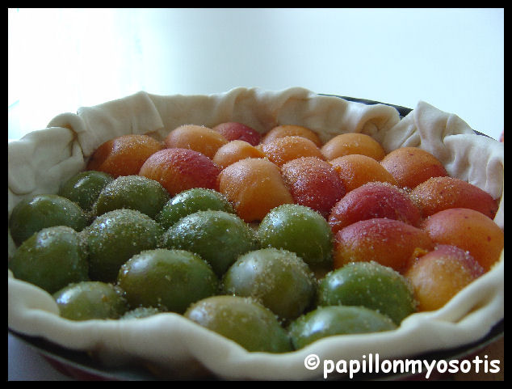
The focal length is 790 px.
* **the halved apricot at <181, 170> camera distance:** 41.5 cm
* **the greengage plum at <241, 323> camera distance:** 30.8 cm
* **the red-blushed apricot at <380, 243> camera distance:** 35.5 cm
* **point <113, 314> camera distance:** 32.3 cm
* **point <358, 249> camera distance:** 35.7 cm
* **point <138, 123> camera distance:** 47.9 cm
